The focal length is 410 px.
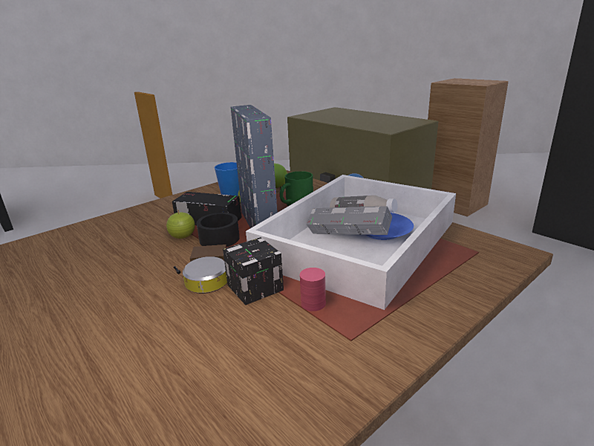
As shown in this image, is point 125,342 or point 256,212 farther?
point 256,212

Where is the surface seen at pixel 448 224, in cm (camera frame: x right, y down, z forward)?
(35.2, 0.4, 95.6)

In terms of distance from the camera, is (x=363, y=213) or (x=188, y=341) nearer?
(x=188, y=341)

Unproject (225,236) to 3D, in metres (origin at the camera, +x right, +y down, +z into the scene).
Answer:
(-0.159, 0.029, 0.910)

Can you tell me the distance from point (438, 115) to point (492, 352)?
157.7 centimetres

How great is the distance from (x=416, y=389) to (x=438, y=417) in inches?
35.20

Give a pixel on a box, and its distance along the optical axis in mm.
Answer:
(255, 163), 861 mm

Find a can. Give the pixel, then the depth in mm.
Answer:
[205, 275], 756 mm

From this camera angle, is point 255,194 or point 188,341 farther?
point 255,194

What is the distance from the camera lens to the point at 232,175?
1112 mm

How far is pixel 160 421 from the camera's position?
514 millimetres

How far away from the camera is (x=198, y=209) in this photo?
101.1 cm

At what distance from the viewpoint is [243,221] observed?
1047mm

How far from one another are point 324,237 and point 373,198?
14.0cm

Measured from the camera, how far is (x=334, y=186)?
1061 millimetres

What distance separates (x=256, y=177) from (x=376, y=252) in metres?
0.301

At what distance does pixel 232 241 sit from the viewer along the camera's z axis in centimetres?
92.6

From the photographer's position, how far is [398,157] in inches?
83.74

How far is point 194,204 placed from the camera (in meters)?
1.009

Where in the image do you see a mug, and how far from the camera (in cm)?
[296,186], 108.3 cm
